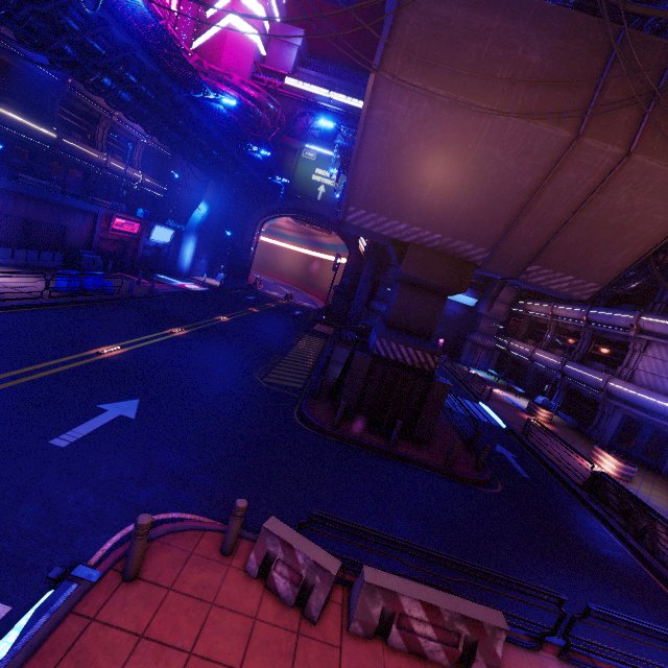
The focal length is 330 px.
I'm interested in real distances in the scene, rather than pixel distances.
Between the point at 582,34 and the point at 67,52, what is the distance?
19451 millimetres

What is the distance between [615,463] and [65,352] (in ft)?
84.2

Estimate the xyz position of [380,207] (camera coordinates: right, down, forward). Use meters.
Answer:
(1.69, -4.60, 12.12)

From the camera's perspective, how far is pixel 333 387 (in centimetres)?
1551

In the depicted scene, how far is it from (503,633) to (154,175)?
1839 inches

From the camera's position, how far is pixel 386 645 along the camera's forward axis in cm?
542

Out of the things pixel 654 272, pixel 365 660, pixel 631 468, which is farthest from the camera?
pixel 631 468

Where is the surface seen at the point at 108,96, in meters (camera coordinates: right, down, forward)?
(-11.68, -12.27, 17.27)

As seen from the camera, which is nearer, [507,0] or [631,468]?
[507,0]

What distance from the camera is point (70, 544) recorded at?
18.2ft

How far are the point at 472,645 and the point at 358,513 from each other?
359 centimetres

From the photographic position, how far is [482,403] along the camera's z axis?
23.9 metres

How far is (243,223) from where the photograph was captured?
41438mm

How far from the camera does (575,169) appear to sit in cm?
957

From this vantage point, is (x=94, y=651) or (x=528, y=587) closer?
(x=94, y=651)

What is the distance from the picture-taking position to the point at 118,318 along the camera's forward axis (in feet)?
55.9

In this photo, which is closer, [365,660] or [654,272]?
[365,660]

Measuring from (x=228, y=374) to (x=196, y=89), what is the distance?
15753 millimetres

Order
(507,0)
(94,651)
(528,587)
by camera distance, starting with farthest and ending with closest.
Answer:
1. (507,0)
2. (528,587)
3. (94,651)

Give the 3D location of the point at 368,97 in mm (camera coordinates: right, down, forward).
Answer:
(994, -6719, 9492)

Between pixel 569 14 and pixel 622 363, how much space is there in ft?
74.8

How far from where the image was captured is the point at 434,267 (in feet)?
42.7

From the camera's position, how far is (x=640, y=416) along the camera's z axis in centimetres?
2191
